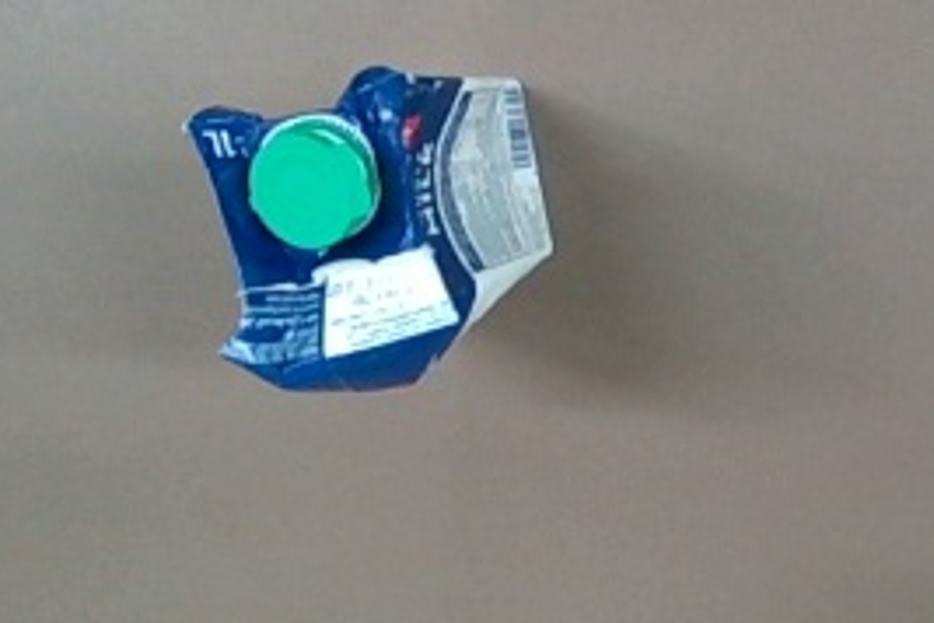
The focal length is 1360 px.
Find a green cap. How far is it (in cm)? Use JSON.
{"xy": [313, 180], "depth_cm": 34.0}
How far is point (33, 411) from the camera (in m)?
0.557
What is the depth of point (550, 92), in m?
0.535
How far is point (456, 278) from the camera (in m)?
0.365
